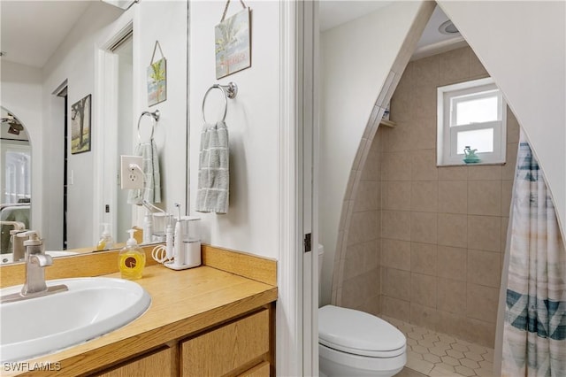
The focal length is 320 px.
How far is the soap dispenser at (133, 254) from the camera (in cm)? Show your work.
Endpoints: (132, 229), (132, 280)
True size ≈ 17.2 cm
Apparent size = 280 - 229 = 51 px
Distance from the camera = focal length · true size / apparent size = 320 · 17.2 / 51 = 107.9 cm
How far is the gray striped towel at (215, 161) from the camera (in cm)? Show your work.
Endpoints: (217, 121), (215, 213)
True size ≈ 32.7 cm
Apparent size = √((217 - 215)² + (213 - 121)²) = 92 px
Distance from the camera = focal length · true size / apparent size = 320 · 32.7 / 92 = 113.7 cm
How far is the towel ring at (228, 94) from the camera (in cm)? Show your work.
Endpoints: (223, 84), (205, 122)
True size ≈ 15.7 cm
Apparent size = √((223 - 205)² + (122 - 84)²) = 42 px
Distance from the camera = focal length · true size / apparent size = 320 · 15.7 / 42 = 119.6 cm
